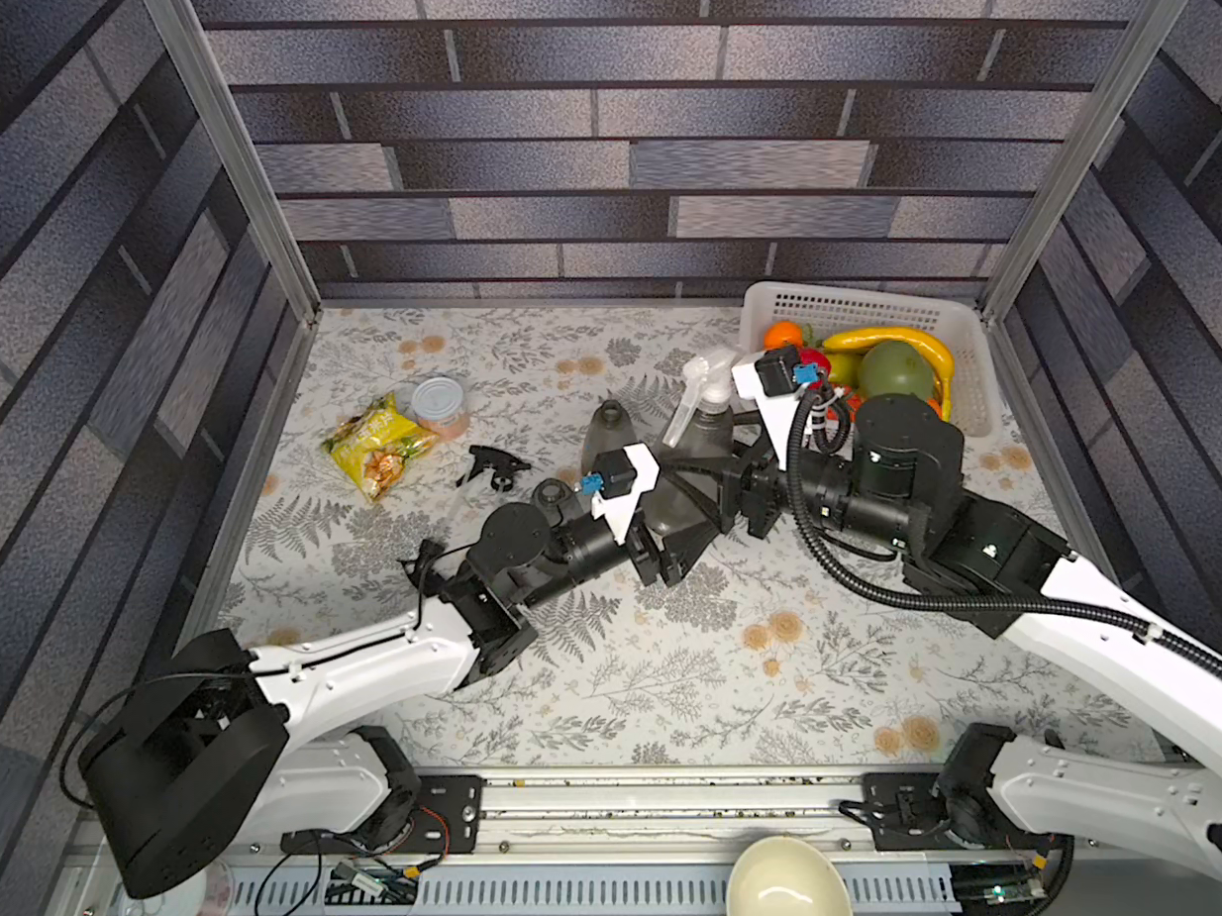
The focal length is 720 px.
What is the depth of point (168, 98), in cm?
90.5
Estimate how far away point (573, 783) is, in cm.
78.5
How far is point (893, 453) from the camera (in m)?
0.481
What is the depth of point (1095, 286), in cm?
101.8
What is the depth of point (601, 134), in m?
1.039
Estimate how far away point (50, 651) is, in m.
0.707
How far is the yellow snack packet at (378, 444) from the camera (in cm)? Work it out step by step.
Real size ~ 11.0 cm
Opposite edges: (348, 472), (409, 417)
Size in pixels = sqrt((409 - 348)**2 + (472 - 417)**2) = 82 px
Distance from the camera = focal length * real size / size in pixels = 720 * 11.0 / 82 = 96.6 cm
